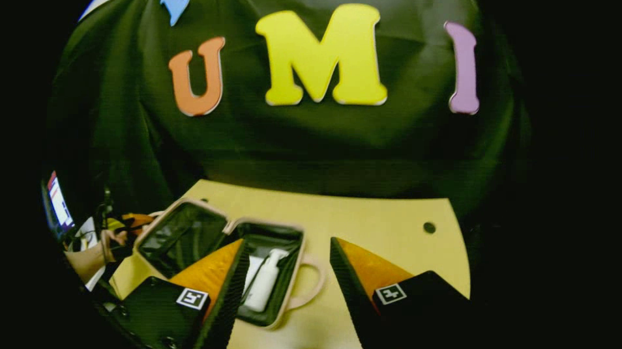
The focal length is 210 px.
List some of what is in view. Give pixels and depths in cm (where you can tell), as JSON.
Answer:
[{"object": "beige suitcase", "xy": [296, 231], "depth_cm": 52.2}, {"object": "screen", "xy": [59, 200]}]

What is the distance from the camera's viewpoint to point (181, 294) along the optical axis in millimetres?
66

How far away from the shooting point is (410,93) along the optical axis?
0.55 meters

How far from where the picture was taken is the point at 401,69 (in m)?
0.52

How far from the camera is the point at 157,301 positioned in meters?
0.06
